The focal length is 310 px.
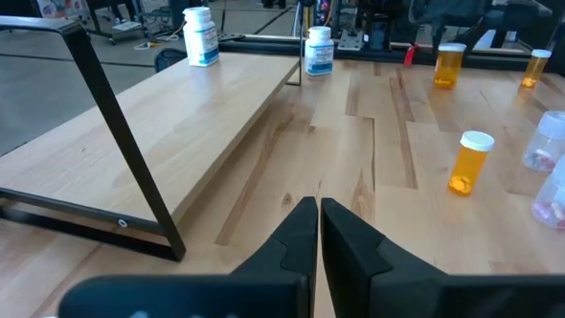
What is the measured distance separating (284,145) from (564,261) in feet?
1.091

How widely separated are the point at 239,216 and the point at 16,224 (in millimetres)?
233

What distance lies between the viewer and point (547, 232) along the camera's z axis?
1.029 feet

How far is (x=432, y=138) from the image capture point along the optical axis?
457mm

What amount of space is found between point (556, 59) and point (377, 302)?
922mm

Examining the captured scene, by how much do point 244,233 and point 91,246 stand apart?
5.90 inches

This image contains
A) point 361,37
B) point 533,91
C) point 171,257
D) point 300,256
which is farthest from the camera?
point 361,37

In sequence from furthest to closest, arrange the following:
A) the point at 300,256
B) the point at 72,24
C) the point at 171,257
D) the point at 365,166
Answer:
1. the point at 365,166
2. the point at 171,257
3. the point at 72,24
4. the point at 300,256

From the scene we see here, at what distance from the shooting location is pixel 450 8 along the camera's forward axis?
0.473 m

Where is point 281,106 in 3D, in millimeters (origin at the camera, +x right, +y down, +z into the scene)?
(-2, -93, 554)

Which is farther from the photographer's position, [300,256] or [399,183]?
[399,183]

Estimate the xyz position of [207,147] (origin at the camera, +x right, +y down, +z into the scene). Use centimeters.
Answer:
(-8.5, -1.4, 35.3)

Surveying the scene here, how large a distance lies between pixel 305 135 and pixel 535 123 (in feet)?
1.278

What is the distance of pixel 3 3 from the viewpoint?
301.0 cm

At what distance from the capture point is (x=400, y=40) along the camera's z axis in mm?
735

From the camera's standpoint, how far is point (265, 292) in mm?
35

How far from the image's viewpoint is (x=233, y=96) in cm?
45.5

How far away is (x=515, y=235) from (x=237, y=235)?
288mm

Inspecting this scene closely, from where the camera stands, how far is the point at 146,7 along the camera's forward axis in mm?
3542

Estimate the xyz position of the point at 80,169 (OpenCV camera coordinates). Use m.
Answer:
(-0.206, 0.010, 0.321)

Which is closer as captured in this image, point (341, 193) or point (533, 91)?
point (341, 193)

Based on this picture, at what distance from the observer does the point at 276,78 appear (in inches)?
20.11

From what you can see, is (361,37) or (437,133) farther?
(361,37)
